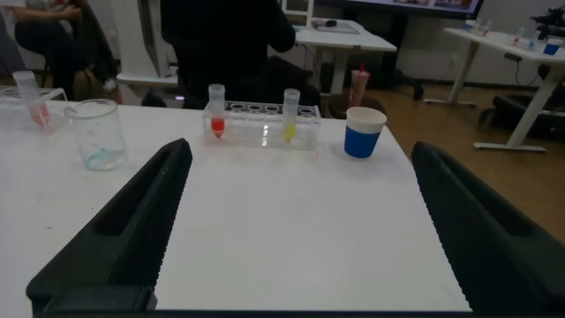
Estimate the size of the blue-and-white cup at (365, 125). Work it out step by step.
True size ~ 10.1 cm
Edge pixels: (363, 157), (367, 108)
Size in pixels = sqrt((367 - 363)**2 + (157 - 108)**2) = 49 px
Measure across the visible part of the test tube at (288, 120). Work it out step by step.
True size ~ 10.7 cm
Edge pixels: (287, 141), (292, 89)
Size in pixels = sqrt((292 - 287)**2 + (141 - 89)**2) = 52 px
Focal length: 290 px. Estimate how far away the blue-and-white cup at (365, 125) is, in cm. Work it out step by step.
Distance = focal length * true size / size in pixels = 290 * 10.1 / 49 = 59.8 cm
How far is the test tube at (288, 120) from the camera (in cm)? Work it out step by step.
Distance = focal length * true size / size in pixels = 290 * 10.7 / 52 = 59.7 cm
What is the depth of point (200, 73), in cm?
116.0
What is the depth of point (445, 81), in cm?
347.4
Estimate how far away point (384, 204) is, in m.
0.49
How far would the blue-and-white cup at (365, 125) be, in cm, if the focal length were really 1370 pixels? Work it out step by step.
Distance = focal length * true size / size in pixels = 1370 * 10.1 / 49 = 282.4 cm
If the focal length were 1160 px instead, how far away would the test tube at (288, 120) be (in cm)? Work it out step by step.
Distance = focal length * true size / size in pixels = 1160 * 10.7 / 52 = 238.7 cm
